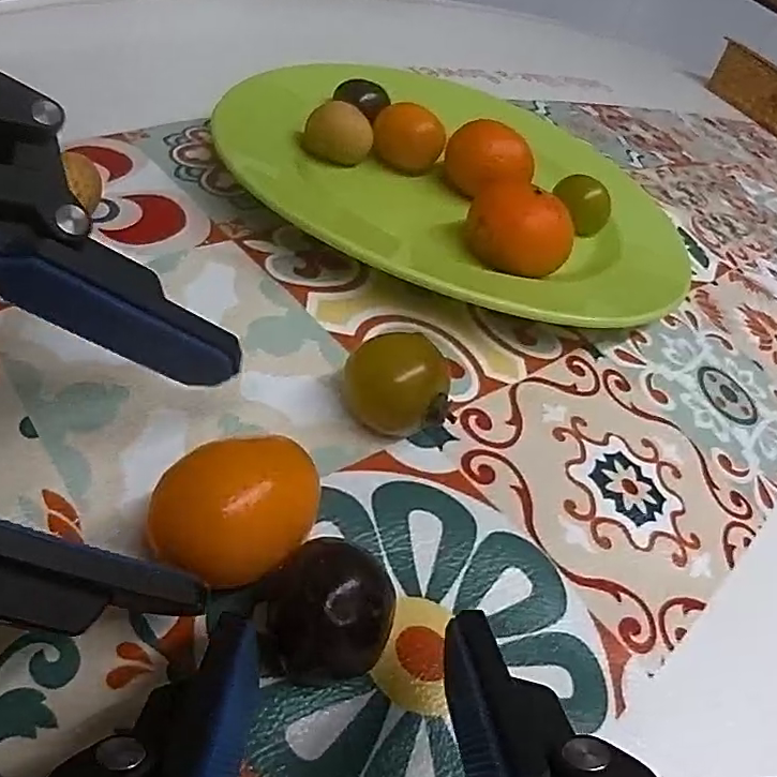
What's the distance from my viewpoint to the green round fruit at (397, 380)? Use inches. In camera coordinates, the green round fruit at (397, 380) has a depth of 6.5 in.
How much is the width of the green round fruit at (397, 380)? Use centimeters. Width-wise, the green round fruit at (397, 380) comes in at 2.7 cm.
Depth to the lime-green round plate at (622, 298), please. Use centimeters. From where the picture was taken, the lime-green round plate at (622, 298) is about 22.3 cm away.
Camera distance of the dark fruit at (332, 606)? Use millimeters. The range from the camera to the dark fruit at (332, 606) is 118 mm.
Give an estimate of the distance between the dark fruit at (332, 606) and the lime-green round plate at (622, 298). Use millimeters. A straight line from the dark fruit at (332, 606) to the lime-green round plate at (622, 298) would be 169 mm long.
